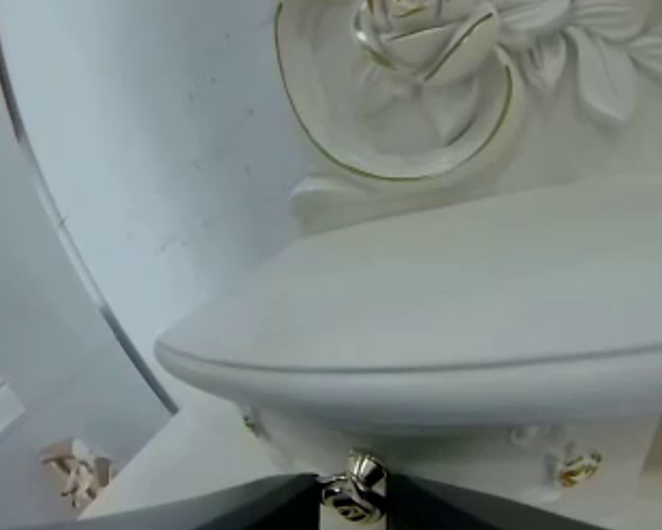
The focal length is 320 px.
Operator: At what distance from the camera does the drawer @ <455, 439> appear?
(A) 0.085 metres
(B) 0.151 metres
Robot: (A)
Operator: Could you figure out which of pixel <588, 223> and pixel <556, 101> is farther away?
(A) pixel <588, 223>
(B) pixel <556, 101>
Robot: (B)
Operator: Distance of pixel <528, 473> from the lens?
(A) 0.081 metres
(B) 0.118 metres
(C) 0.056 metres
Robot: (A)
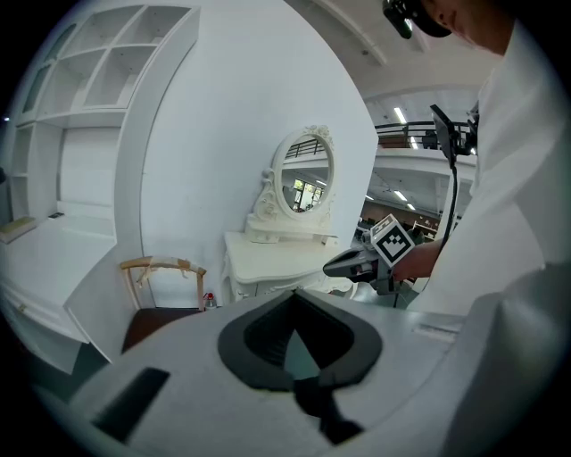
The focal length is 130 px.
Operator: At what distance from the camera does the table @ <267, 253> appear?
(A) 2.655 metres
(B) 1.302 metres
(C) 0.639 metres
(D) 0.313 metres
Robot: (C)
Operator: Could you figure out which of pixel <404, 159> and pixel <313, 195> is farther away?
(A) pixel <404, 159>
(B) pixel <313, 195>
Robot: (A)
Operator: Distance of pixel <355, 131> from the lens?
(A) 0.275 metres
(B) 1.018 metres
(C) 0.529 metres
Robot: (B)
